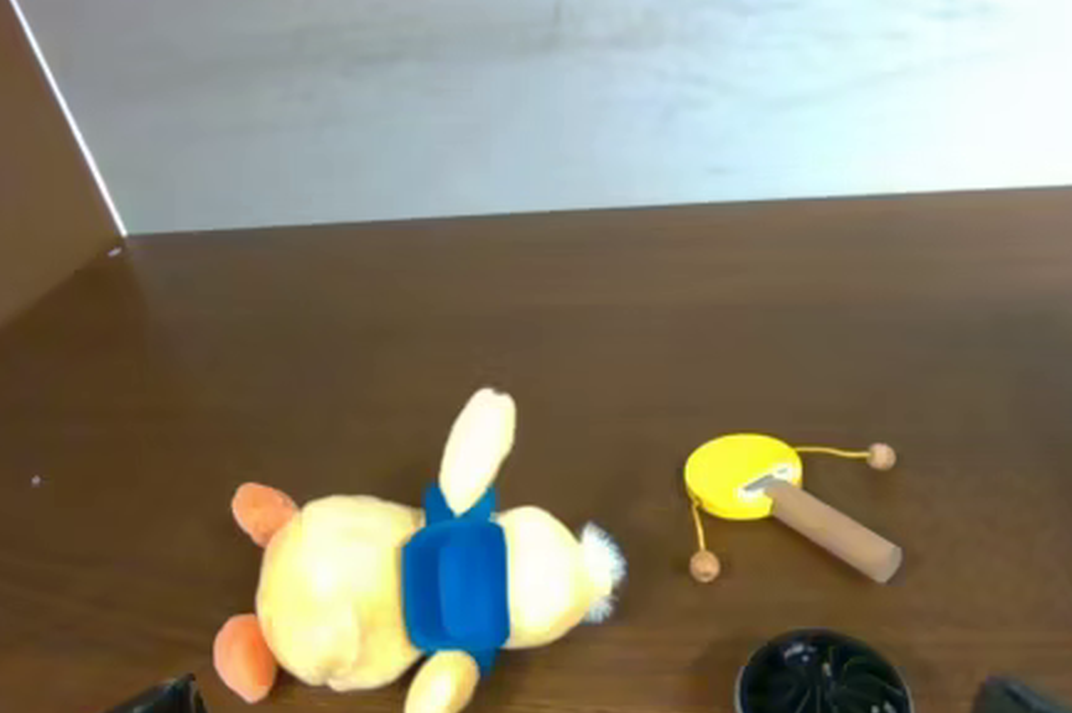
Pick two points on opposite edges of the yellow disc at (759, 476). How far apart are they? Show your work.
Actual size ≈ 4.9 cm
Edges: (684, 476), (800, 476)
Size in pixels = 800 - 684 = 116 px
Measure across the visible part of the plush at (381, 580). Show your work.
Actual size ≈ 11.9 cm
Edges: (228, 687), (494, 503)
Size in pixels = √((494 - 228)² + (687 - 503)²) = 323 px
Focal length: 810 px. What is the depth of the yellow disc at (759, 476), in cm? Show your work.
Depth = focal length × actual size / size in pixels = 810 × 4.9 / 116 = 34.2 cm
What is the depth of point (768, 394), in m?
0.405
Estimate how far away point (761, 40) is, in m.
0.534
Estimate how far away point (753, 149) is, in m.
0.579
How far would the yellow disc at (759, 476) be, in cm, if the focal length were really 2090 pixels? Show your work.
Depth = focal length × actual size / size in pixels = 2090 × 4.9 / 116 = 88.3 cm
